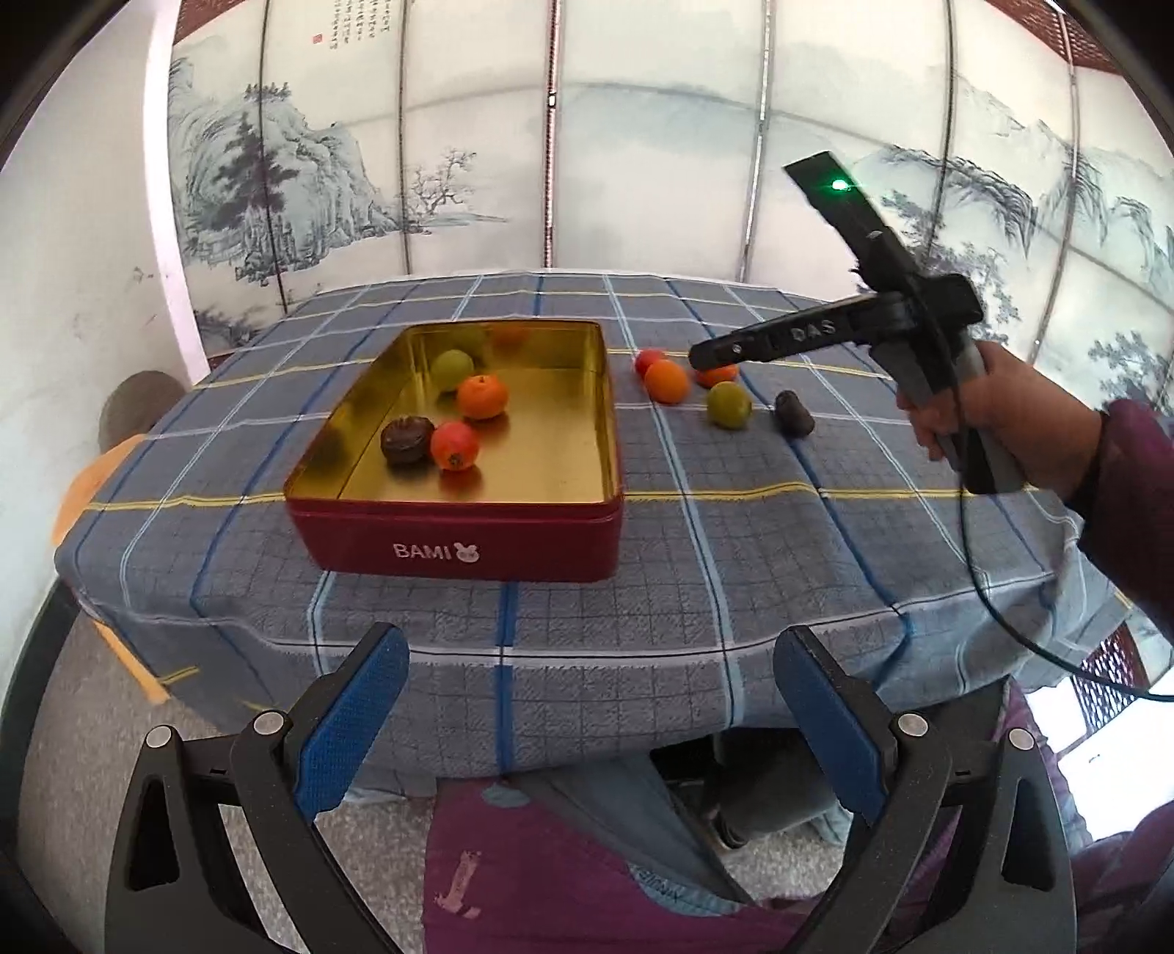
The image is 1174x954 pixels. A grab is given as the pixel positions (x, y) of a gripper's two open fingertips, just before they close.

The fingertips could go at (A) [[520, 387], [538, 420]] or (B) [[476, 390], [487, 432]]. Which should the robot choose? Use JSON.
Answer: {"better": "B", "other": "misses"}

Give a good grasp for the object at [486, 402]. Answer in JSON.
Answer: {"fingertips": [[437, 411], [529, 398]]}

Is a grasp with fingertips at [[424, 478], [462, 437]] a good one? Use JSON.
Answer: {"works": true}

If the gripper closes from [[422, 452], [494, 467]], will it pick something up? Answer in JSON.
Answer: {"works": false, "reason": "blocked"}

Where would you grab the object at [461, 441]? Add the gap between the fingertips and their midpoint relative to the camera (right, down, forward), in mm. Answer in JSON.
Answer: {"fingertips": [[423, 480], [487, 440]], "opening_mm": 55, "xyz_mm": [-87, -24, 288]}

